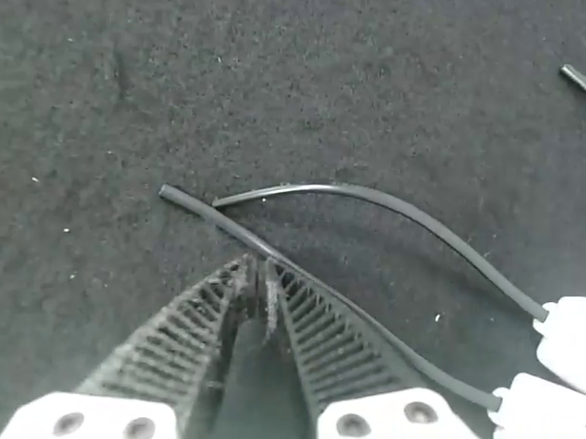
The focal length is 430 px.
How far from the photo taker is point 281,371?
0.14 meters

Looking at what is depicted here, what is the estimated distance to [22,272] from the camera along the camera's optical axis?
13.2 cm

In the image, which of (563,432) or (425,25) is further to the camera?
(425,25)

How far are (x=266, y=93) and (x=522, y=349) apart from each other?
0.13 meters

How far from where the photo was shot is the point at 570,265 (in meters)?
0.17

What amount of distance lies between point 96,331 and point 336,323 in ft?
0.26

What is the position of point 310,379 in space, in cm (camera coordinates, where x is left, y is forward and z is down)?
(-0.4, 8.8, 3.2)

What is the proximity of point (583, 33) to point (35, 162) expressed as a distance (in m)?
0.22

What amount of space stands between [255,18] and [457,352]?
0.14 meters

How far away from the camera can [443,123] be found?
0.543 feet

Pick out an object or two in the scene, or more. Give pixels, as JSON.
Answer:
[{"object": "curved cord", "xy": [415, 219]}]

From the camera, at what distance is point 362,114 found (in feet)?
0.53

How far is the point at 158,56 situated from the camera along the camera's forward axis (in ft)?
0.49

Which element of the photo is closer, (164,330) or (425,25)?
(164,330)

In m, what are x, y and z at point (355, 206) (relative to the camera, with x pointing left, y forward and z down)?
(-0.022, 0.156, -0.005)

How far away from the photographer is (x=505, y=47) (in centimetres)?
17.5

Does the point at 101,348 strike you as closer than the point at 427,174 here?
Yes

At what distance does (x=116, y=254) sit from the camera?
138mm
